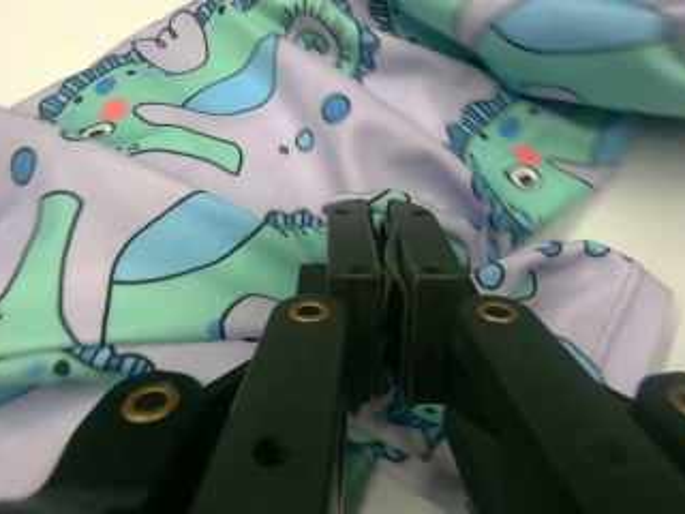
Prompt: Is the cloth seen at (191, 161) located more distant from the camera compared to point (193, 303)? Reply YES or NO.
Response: YES

